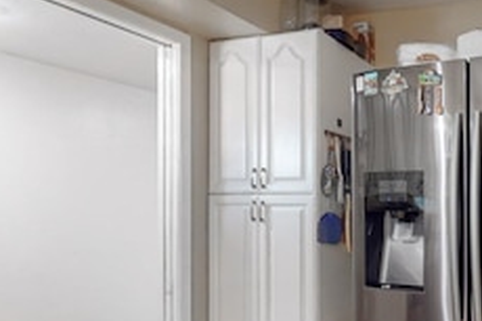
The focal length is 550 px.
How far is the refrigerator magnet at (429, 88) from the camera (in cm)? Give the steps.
Opposite edges: (431, 67), (431, 115)
Actual span ~ 17.3 cm
Apparent span = 115 - 67 = 48 px
Distance from the camera = focal length * actual span / apparent span = 550 * 17.3 / 48 = 198.2 cm
